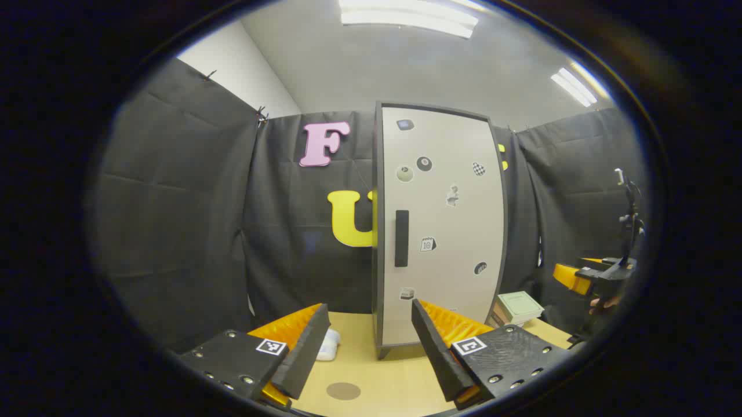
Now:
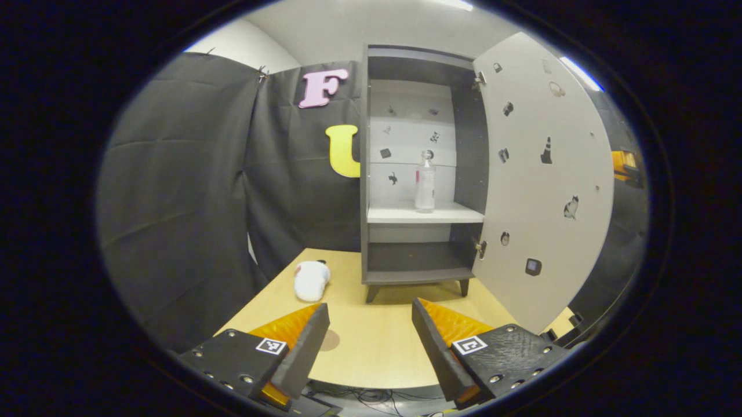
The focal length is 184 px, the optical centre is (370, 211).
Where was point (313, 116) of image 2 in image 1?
[314, 177]
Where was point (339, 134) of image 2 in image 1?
[342, 201]
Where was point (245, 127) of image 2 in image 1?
[245, 183]
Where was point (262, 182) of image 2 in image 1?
[262, 243]
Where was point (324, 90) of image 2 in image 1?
[326, 147]
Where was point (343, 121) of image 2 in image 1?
[345, 186]
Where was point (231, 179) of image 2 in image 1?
[231, 237]
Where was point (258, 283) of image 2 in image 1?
hidden
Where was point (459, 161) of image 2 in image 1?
hidden
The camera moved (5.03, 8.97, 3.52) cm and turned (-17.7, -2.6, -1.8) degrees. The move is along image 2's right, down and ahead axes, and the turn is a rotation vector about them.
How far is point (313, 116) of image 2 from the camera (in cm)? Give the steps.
In image 1: (314, 177)
Lens distortion: too large to triangulate
Depth: about 87.7 cm
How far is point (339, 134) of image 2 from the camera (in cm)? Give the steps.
In image 1: (342, 201)
Lens distortion: too large to triangulate
Depth: about 88.5 cm
